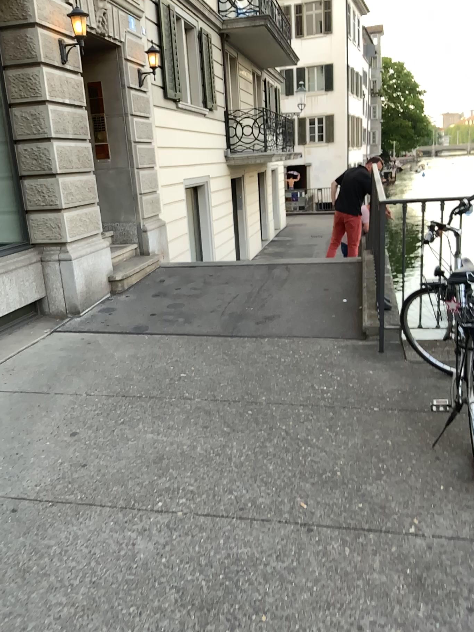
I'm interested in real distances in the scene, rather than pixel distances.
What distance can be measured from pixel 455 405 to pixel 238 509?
1.36 metres

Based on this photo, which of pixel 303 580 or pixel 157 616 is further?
pixel 303 580

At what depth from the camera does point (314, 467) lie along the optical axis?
2.69m

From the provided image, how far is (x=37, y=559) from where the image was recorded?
2149 mm

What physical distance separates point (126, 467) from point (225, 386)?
107 cm

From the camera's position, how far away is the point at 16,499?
2535 mm

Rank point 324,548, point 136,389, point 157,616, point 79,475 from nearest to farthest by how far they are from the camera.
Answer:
point 157,616 < point 324,548 < point 79,475 < point 136,389

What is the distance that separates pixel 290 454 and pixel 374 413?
684 mm

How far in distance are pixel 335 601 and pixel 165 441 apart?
1.34m

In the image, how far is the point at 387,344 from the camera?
4393mm

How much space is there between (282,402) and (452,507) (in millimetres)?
1268

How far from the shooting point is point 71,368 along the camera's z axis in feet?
13.6

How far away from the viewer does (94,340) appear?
4.76 m

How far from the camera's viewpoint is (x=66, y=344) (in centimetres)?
469

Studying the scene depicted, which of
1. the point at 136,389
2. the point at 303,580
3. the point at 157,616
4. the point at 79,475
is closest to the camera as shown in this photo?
the point at 157,616

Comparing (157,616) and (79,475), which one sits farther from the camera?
(79,475)

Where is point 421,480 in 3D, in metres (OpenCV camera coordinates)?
(0.84, 0.75, 2.54)

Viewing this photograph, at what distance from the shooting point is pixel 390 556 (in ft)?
6.83

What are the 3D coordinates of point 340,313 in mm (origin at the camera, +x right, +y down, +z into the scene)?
(922, -20, 4984)

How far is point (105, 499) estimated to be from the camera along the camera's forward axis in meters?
2.50

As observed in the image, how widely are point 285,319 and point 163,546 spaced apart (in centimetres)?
299

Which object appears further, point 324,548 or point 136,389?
point 136,389

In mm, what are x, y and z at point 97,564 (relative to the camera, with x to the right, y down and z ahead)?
(-524, 935, 2104)
